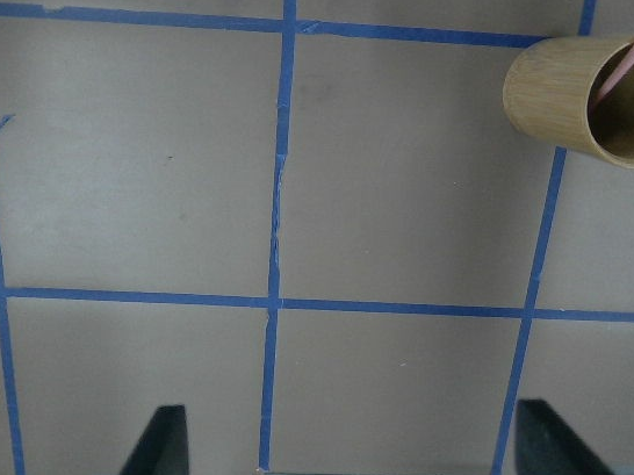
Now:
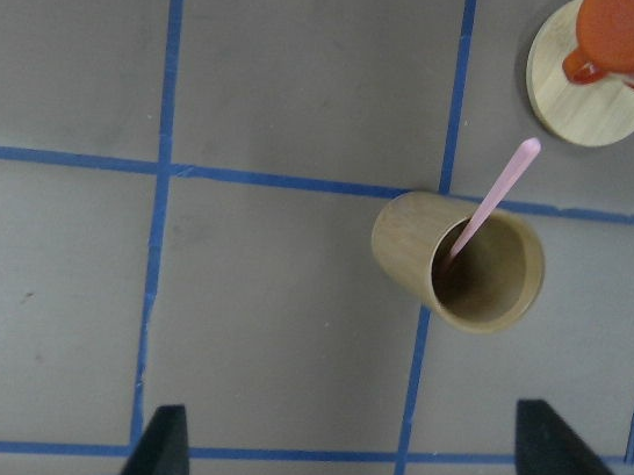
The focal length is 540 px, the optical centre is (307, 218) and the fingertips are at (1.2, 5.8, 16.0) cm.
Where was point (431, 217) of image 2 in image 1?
[583, 50]
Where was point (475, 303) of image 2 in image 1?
[626, 144]
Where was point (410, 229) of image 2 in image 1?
[557, 67]
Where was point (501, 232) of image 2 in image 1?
out of view
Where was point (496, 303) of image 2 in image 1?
out of view
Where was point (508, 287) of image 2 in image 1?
out of view
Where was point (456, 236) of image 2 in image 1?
[613, 68]
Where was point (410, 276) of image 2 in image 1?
[558, 116]
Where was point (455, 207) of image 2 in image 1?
[611, 38]
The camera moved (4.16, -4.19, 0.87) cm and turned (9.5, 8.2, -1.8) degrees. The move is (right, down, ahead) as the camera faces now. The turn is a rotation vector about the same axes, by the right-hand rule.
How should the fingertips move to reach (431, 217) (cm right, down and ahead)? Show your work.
Match in image 1: (583, 50)
Lens distortion: small
Without the rotation = (583, 50) rotated by (-9.5, -8.2, 1.8) degrees = (487, 158)
Shift in y = 158 - 217 = -59 px
Pixels from centre = 158 - 218 = -60 px
Depth = (focal length * move down - pixels from centre * move ahead) / shift = (540 * (-4.19) - (-60) * 0.87) / (-59) = (-2262.6 - (-52.2)) / (-59) = -2210.4 / (-59) = 37.5 cm
Right of the camera = (x - centre x) * depth / focal length = (431 - 307) * 37.5 / 540 = 8.6 cm
Down from the camera = (y - centre y) * depth / focal length = (217 - 218) * 37.5 / 540 = -0.1 cm
From the fingertips = (right, down, depth) - fingertips = (8.6, -0.1, 37.5) - (1.2, 5.8, 16.0) = (7.4, -5.9, 21.5) cm
Between the fingers? no
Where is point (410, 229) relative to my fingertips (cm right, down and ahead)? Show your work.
Match in image 1: (557, 67)
Lens distortion: small
Without the rotation = (557, 67) rotated by (-9.5, -8.2, 1.8) degrees = (465, 172)
Shift in y = 172 - 229 = -57 px
Pixels from centre = 172 - 218 = -46 px
Depth = (focal length * move down - pixels from centre * move ahead) / shift = (540 * (-4.19) - (-46) * 0.87) / (-57) = (-2262.6 - (-40.02)) / (-57) = -2222.58 / (-57) = 39.0 cm
Right of the camera = (x - centre x) * depth / focal length = (410 - 307) * 39.0 / 540 = 7.4 cm
Down from the camera = (y - centre y) * depth / focal length = (229 - 218) * 39.0 / 540 = 0.8 cm
From the fingertips = (right, down, depth) - fingertips = (7.4, 0.8, 39.0) - (1.2, 5.8, 16.0) = (6.2, -5.0, 23.0) cm
Between the fingers? no
